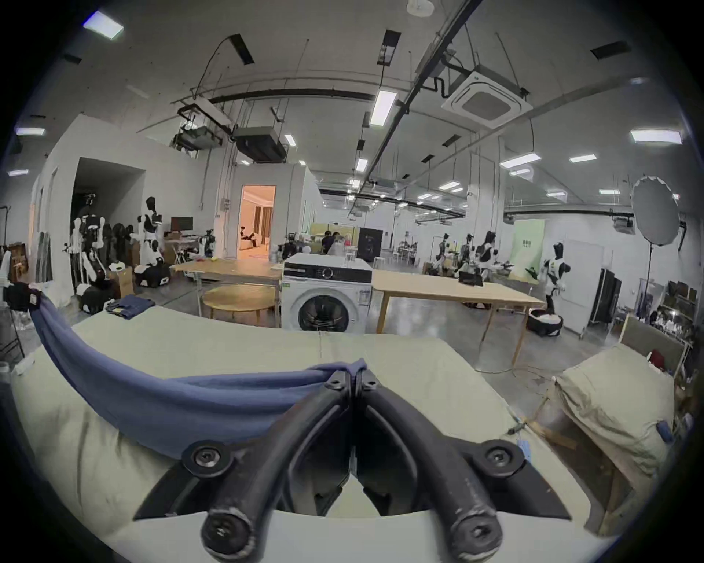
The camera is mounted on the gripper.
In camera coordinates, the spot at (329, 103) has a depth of 16.1ft.
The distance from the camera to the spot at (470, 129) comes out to 15.9ft.
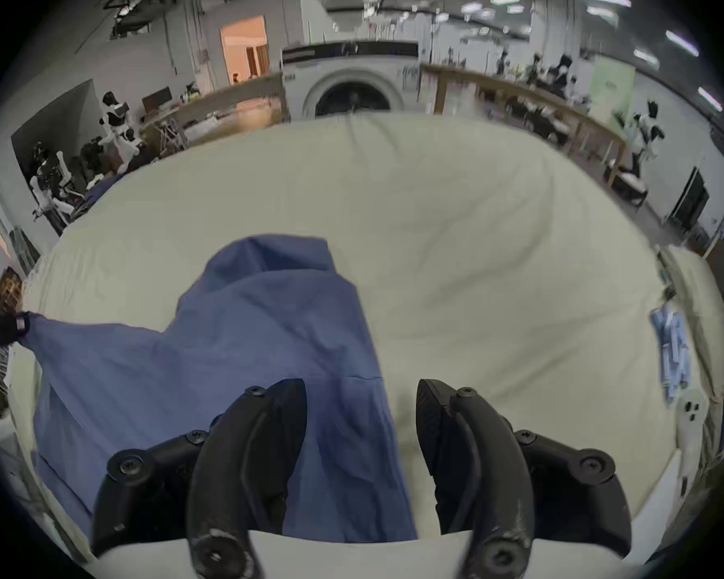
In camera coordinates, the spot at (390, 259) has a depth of 0.7ft.
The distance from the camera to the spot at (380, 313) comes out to 0.6ft.
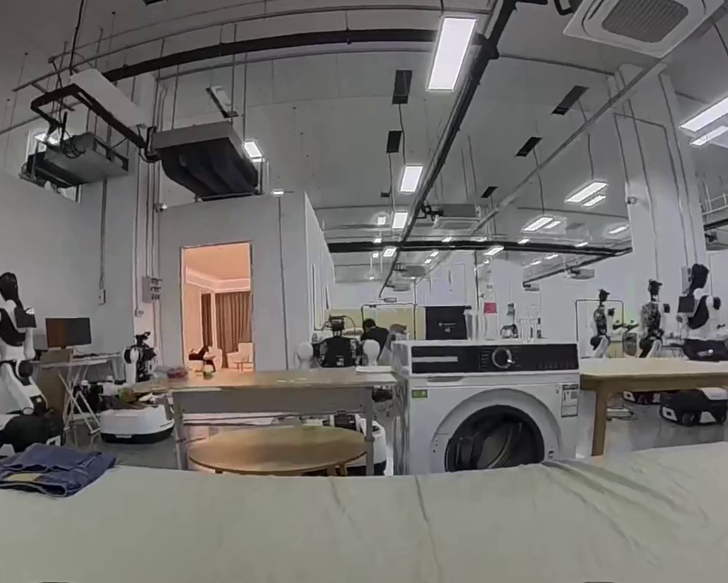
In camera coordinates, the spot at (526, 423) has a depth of 4.2ft.
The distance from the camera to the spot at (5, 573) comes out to 1.1ft.
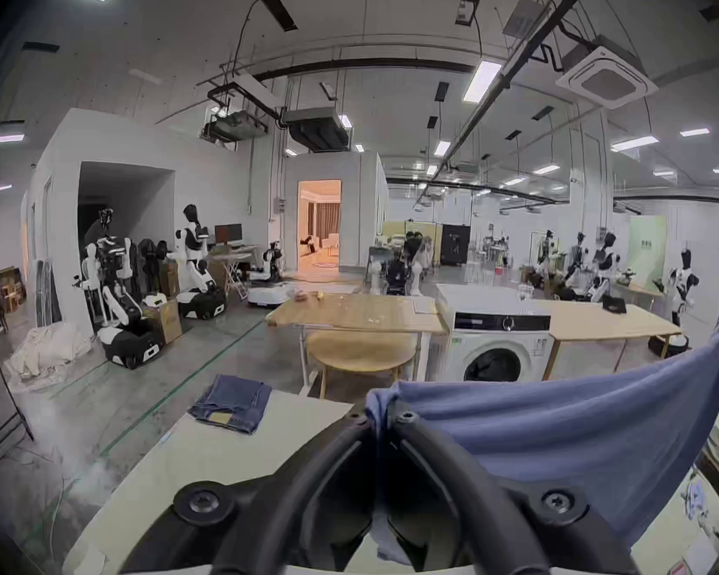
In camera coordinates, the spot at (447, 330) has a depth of 3.9ft.
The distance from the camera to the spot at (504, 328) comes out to 3.6ft.
